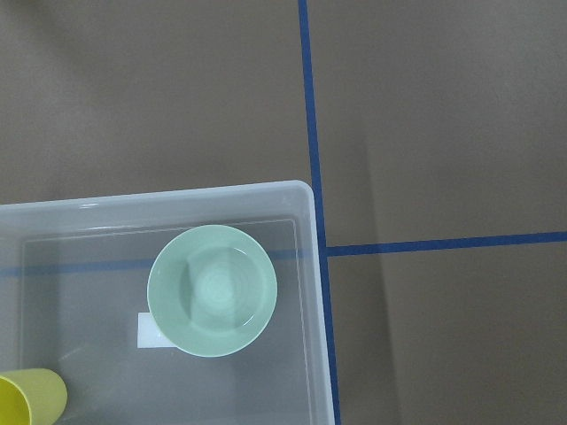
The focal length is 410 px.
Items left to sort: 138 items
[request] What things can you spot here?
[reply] I can see a clear plastic bin, a pale green bowl, a yellow cup, a white rectangular patch and blue lines on the surface.
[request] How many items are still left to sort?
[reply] There are 138 items left to sort.
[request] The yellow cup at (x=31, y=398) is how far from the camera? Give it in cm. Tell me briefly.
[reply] Approximately 34.1 cm.
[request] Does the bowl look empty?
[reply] Yes, there is nothing inside the bowl.
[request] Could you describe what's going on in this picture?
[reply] A translucent plastic bin sits on a grey-brown surface marked with crossing blue lines. Inside it are a pale green bowl, a white rectangular patch partly hidden by the bowl, and a yellow cup that is cut off at the left edge. Nothing is sitting on the part of the surface to the right of the bin.
